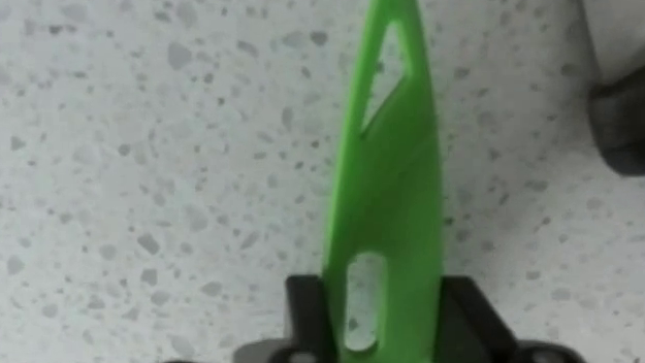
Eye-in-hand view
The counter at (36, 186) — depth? 160 millimetres
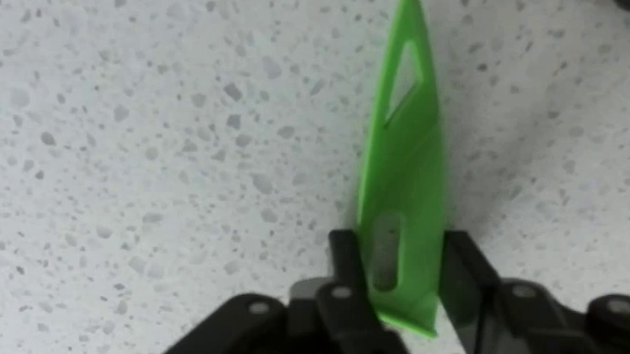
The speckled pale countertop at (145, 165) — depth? 158 millimetres
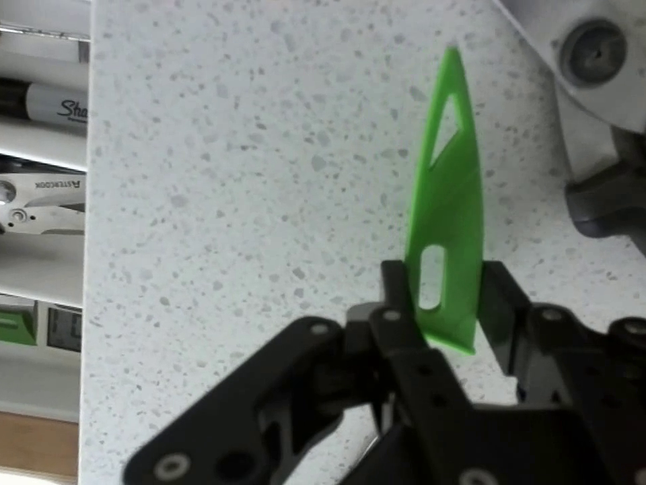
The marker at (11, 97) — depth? 302 millimetres
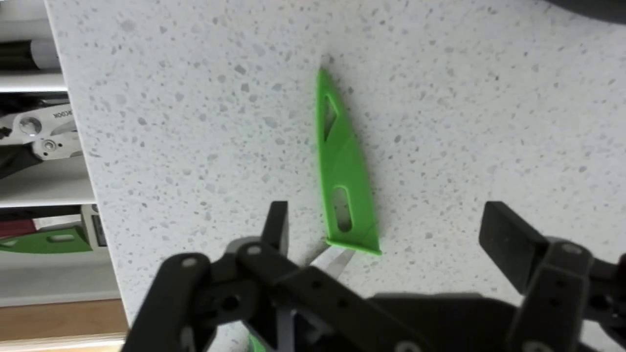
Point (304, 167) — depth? 185 millimetres
